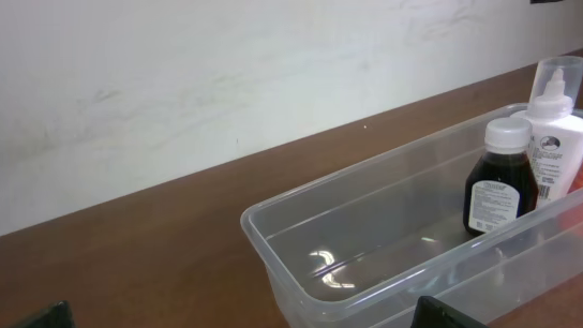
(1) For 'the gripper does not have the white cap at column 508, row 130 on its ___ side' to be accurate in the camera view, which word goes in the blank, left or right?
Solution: left
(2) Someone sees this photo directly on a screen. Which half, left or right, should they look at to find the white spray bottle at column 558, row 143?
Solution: right
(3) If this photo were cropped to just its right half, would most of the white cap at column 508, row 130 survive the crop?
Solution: yes
